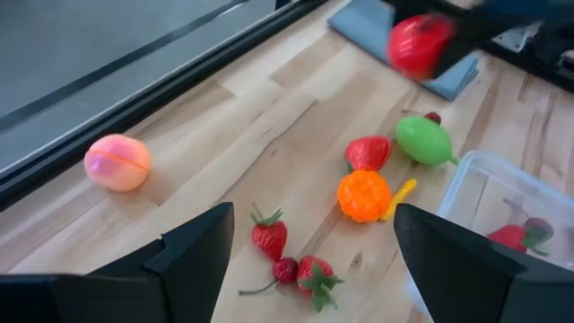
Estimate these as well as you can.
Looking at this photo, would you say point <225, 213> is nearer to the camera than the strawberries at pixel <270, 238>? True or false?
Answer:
true
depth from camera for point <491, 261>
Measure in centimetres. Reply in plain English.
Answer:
The z-distance from the camera to point <491, 261> is 6.3 centimetres.
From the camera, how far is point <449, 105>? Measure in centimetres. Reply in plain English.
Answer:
Measured from the camera, point <449, 105> is 42.2 centimetres away.
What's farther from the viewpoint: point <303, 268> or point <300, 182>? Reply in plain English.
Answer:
From the camera's viewpoint, the farther of point <303, 268> and point <300, 182> is point <300, 182>.
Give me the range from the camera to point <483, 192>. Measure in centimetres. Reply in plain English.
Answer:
Along the camera's viewing axis, point <483, 192> is 34.2 centimetres out.
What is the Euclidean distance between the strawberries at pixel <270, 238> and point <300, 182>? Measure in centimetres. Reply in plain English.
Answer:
Measured point to point, the strawberries at pixel <270, 238> and point <300, 182> are 8.2 centimetres apart.
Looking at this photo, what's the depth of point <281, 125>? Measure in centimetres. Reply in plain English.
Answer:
Measured from the camera, point <281, 125> is 35.6 centimetres away.
